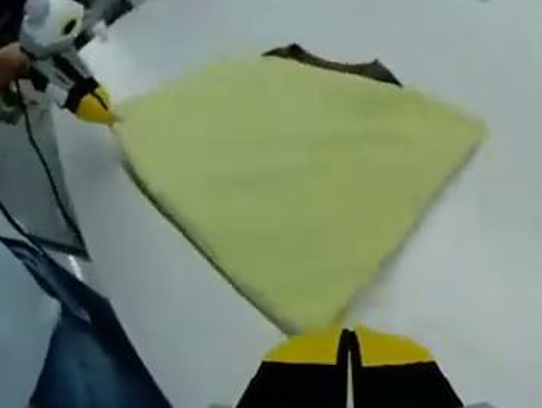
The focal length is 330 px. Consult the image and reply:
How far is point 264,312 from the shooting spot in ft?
0.651

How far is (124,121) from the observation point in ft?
1.507

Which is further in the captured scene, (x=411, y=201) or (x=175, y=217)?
(x=175, y=217)

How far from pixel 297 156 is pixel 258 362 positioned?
16.0 cm

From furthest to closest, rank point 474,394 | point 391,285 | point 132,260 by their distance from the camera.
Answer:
point 132,260
point 391,285
point 474,394

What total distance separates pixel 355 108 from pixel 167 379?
26.4 cm

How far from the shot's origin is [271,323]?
19.3 cm

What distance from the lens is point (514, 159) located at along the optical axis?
179 millimetres

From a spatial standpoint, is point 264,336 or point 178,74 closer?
point 264,336

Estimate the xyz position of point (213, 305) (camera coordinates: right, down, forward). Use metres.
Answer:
(-0.042, 0.069, 0.219)

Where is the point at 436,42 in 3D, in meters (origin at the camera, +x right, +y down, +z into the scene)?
(0.172, -0.177, 0.291)

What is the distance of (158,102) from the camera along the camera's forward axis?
1.471ft

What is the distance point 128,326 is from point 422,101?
1.012 ft

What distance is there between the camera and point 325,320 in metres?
0.179

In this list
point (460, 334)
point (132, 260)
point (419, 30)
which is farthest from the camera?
point (419, 30)

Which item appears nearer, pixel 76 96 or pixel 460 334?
pixel 460 334

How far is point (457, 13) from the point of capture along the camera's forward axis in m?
0.316

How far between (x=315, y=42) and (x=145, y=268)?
1.075 feet

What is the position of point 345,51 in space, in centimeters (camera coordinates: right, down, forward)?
(7.9, -17.5, 34.0)

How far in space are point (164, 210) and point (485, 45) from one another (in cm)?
36.7

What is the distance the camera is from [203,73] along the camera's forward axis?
445 millimetres

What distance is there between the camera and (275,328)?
0.625ft

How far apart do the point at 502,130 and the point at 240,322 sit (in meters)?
0.234
